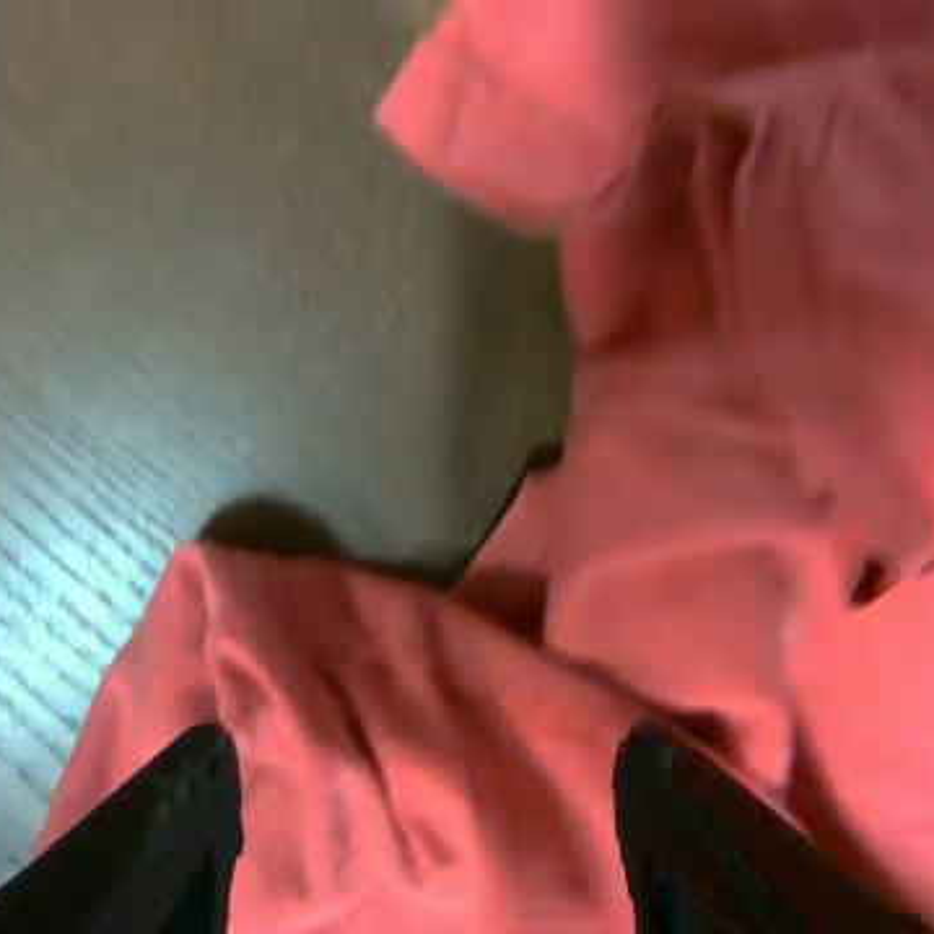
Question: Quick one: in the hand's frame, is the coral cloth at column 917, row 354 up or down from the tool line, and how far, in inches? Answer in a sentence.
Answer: The up/down move of the end effector in its own frame that lines it up with the coral cloth at column 917, row 354 is 0.9 in up.

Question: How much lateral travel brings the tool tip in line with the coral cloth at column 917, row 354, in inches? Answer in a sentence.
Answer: Taken left-right from the claw, the coral cloth at column 917, row 354 is located 3.7 in to the right.

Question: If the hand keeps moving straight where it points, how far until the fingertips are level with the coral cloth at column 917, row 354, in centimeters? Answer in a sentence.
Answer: The axial distance from the jaws to the coral cloth at column 917, row 354 is 8.1 cm.

